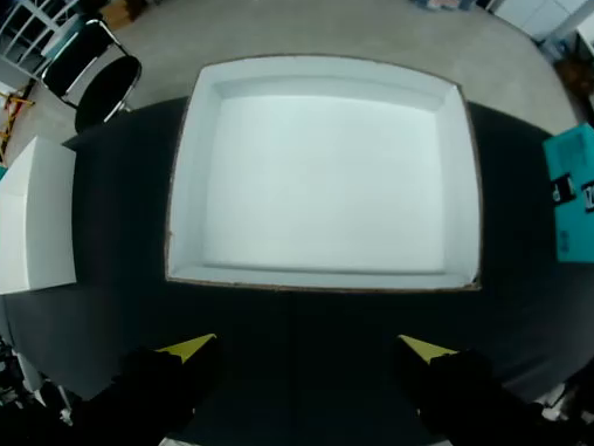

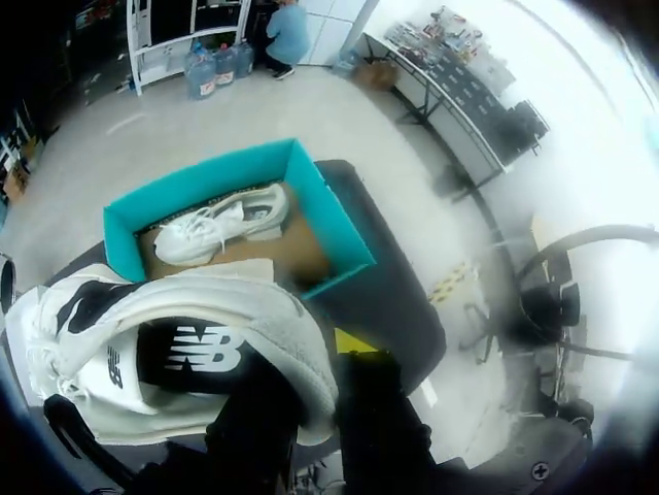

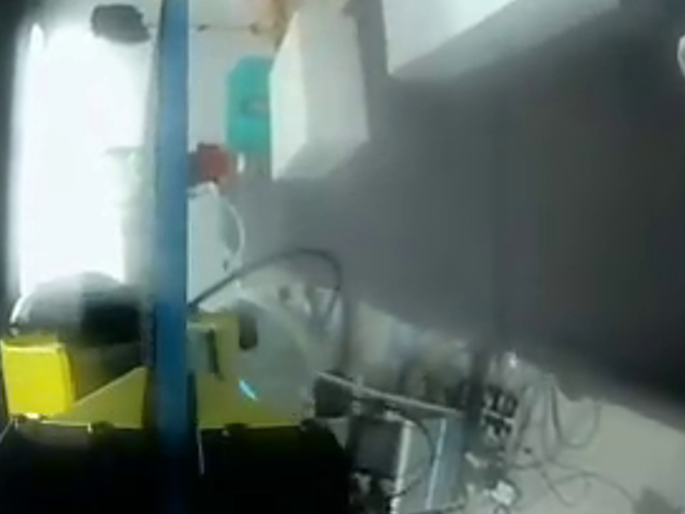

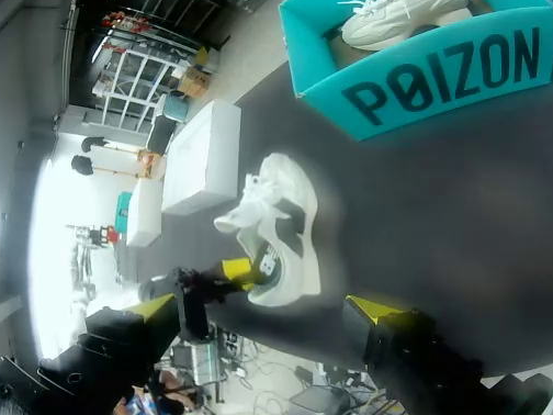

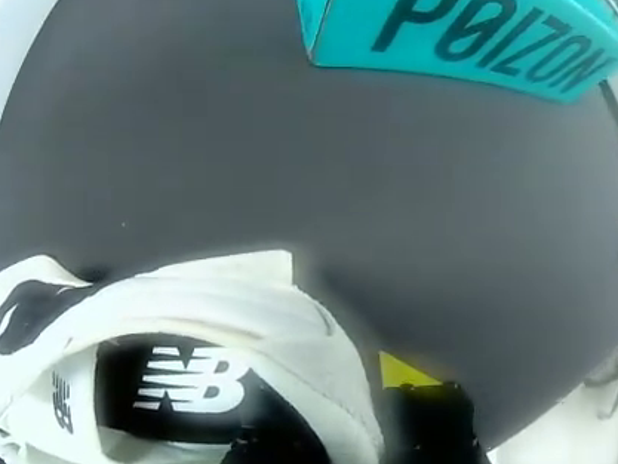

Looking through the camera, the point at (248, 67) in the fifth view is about 0.247 m away.
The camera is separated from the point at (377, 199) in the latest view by 0.240 m.
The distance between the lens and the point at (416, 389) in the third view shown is 2.293 m.
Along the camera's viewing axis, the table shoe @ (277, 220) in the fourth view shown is 0.380 m out.
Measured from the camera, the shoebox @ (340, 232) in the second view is 0.402 m away.
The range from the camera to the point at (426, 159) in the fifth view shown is 0.256 m.
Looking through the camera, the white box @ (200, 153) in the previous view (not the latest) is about 0.605 m away.
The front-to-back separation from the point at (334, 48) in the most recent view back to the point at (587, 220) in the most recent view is 0.053 m.
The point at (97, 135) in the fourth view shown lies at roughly 3.531 m from the camera.
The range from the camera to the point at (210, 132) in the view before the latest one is 0.577 m.
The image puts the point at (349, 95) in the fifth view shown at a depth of 0.256 m.
